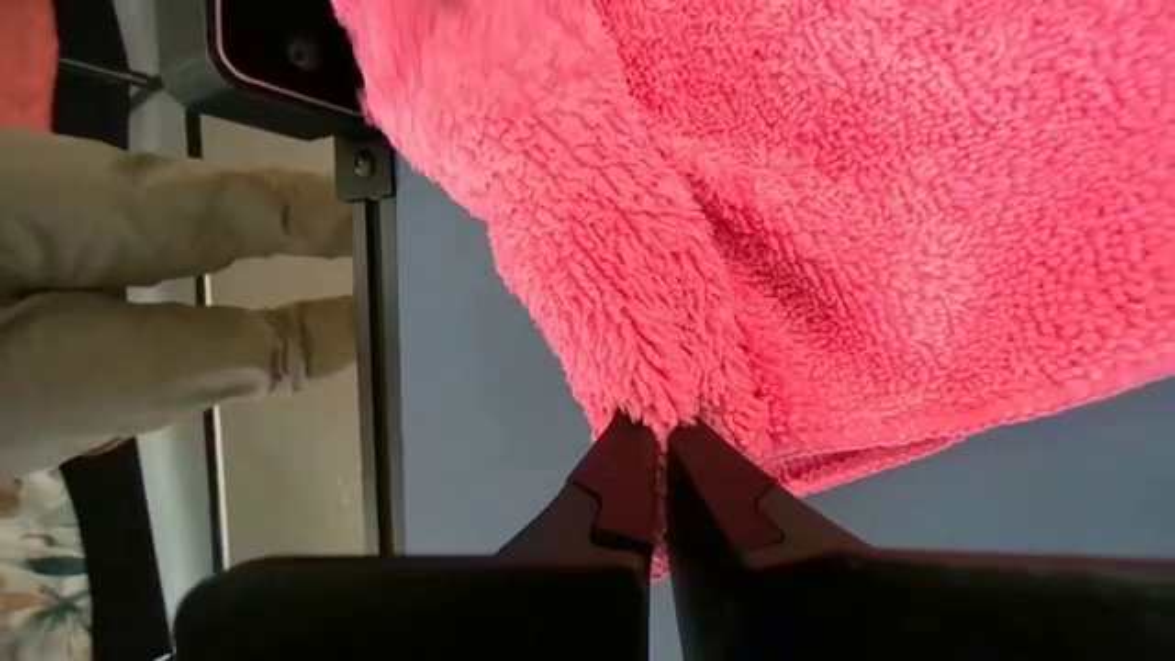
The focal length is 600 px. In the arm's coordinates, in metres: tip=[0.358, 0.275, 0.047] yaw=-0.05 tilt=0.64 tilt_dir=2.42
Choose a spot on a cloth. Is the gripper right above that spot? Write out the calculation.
Cloth: pixel (821, 199)
Going straight down, the gripper lands at: (706, 415)
Gap right in the image ≈ 0.026 m
Gap up in the image ≈ 0.046 m
Image right, in the arm's axes = (cos(yaw), sin(yaw)) = (cos(-0.05), sin(-0.05)) = (0.999, -0.050)
Image up, in the arm's axes = (-sin(yaw), cos(yaw)) = (0.050, 0.999)
Move = gap right × image right + gap up × image up = 0.026 × (0.999, -0.050) + 0.046 × (0.050, 0.999) = (0.028, 0.045) m
Target = tip + move = (0.358, 0.275) + (0.028, 0.045) = (0.386, 0.320) m
Distance to move = √(0.028² + 0.045²) = 0.053 m
Lined up (within 0.02 m)? 0.053 ≥ 0.02, so no
